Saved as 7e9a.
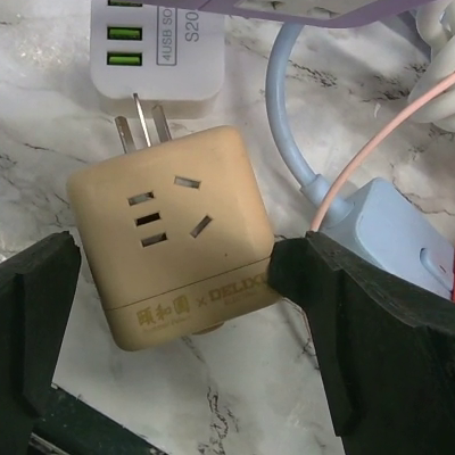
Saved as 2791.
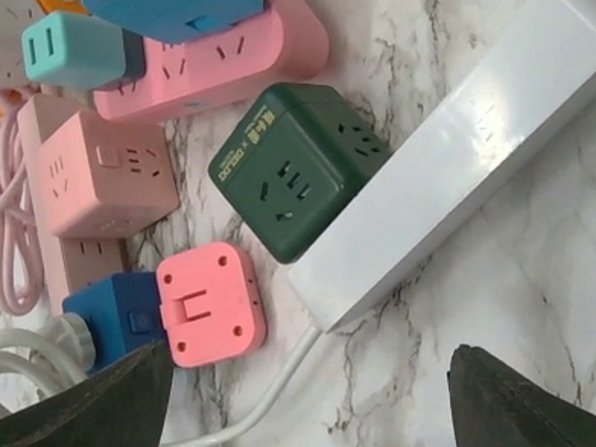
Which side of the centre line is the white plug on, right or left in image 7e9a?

Left

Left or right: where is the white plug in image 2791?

Right

